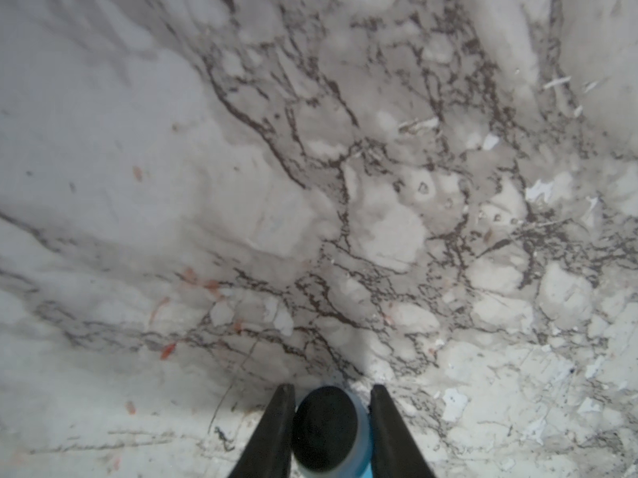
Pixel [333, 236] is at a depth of 3.4 inches.
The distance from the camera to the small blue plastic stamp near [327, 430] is 3.0 inches.
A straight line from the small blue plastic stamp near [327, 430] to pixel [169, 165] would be 3.2 inches long.
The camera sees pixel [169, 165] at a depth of 2.9 inches.
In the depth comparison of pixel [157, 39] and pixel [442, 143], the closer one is pixel [157, 39].
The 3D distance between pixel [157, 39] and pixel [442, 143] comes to 3.3 inches.
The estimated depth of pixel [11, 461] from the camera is 3.3 inches.
